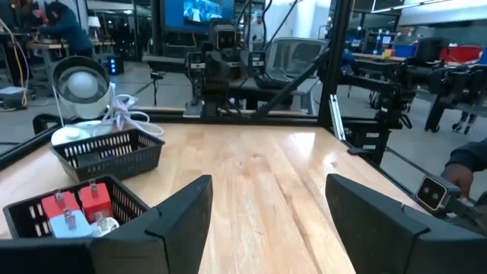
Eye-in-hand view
Laterally, the basket near 27,221 lies away from the gripper tips by 26.1cm left.
Measured against the claw, the red plug block near 95,197 lies left.
The axial distance from the jaws to the red plug block near 95,197 is 15.1cm.
In the camera picture, the jaws need to travel toward the basket near 27,221 by going down.
